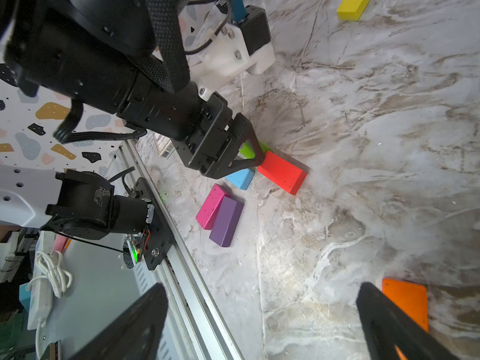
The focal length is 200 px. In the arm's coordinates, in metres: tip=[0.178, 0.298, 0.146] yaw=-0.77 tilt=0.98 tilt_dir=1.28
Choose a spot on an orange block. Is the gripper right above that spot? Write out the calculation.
Orange block: at (408, 294)
Spot straight below the gripper: (339, 278)
Error right in the picture ≈ 0.054 m
Error up in the picture ≈ -0.007 m
Picture right, in the arm's axes = (cos(yaw), sin(yaw)) = (cos(-0.77), sin(-0.77)) = (0.718, -0.696)
Picture up, in the arm's axes = (-sin(yaw), cos(yaw)) = (0.696, 0.718)
Move = error right × picture right + error up × picture up = 0.054 × (0.718, -0.696) + (-0.007) × (0.696, 0.718) = (0.034, -0.043) m
New position = tip + move = (0.178, 0.298) + (0.034, -0.043) = (0.212, 0.255) m
Length of the move = √(0.034² + (-0.043)²) = 0.055 m
Lined up (within 0.02 m)? 0.055 ≥ 0.02, so no
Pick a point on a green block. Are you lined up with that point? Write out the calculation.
Green block: at (246, 155)
Spot straight below the gripper: (339, 278)
Error right in the picture ≈ -0.094 m
Error up in the picture ≈ 0.136 m
Picture right, in the arm's axes = (cos(yaw), sin(yaw)) = (cos(-0.77), sin(-0.77)) = (0.718, -0.696)
Picture up, in the arm's axes = (-sin(yaw), cos(yaw)) = (0.696, 0.718)
Move = error right × picture right + error up × picture up = -0.094 × (0.718, -0.696) + 0.136 × (0.696, 0.718) = (0.027, 0.163) m
New position = tip + move = (0.178, 0.298) + (0.027, 0.163) = (0.205, 0.461) m
Length of the move = √(0.027² + 0.163²) = 0.165 m
Lined up (within 0.02 m)? 0.165 ≥ 0.02, so no
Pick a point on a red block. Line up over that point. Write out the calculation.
Red block: at (288, 176)
Spot straight below the gripper: (339, 278)
Error right in the picture ≈ -0.041 m
Error up in the picture ≈ 0.101 m
Picture right, in the arm's axes = (cos(yaw), sin(yaw)) = (cos(-0.77), sin(-0.77)) = (0.718, -0.696)
Picture up, in the arm's axes = (-sin(yaw), cos(yaw)) = (0.696, 0.718)
Move = error right × picture right + error up × picture up = -0.041 × (0.718, -0.696) + 0.101 × (0.696, 0.718) = (0.041, 0.101) m
New position = tip + move = (0.178, 0.298) + (0.041, 0.101) = (0.219, 0.399) m
Length of the move = √(0.041² + 0.101²) = 0.109 m
Lined up before the move (within 0.02 m)? 0.109 ≥ 0.02, so no
